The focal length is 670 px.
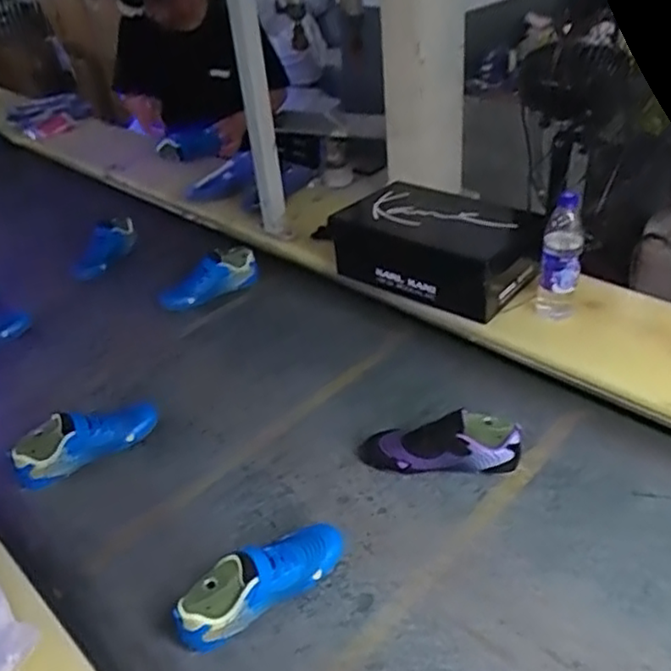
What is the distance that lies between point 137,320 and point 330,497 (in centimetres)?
61.1

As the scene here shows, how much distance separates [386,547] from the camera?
88.0 cm

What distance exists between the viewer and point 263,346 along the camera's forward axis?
1.29 metres

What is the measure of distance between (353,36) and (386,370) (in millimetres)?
1252

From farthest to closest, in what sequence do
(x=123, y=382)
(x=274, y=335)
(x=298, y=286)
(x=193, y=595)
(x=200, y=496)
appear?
(x=298, y=286) > (x=274, y=335) > (x=123, y=382) > (x=200, y=496) > (x=193, y=595)

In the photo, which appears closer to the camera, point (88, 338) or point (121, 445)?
point (121, 445)

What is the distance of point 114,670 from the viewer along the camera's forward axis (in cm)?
73.5

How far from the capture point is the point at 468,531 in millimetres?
892

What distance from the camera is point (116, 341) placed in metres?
1.29

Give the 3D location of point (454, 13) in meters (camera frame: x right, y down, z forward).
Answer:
(0.300, -0.809, 1.678)

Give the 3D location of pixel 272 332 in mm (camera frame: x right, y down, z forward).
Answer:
(-125, -6, 1324)

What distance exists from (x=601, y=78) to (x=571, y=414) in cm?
74.7

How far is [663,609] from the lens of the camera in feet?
2.58

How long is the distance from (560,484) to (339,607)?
369 millimetres

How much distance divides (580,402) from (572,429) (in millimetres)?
61

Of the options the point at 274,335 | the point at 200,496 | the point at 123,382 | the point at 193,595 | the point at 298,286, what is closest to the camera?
the point at 193,595

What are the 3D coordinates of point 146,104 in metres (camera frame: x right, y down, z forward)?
(-0.614, -0.749, 2.162)

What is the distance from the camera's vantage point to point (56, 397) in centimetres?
121.8

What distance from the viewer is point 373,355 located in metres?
1.23

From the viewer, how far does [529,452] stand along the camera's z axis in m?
1.01

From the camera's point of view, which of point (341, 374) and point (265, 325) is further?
point (265, 325)

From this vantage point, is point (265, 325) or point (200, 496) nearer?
point (200, 496)

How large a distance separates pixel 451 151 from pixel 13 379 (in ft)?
3.98
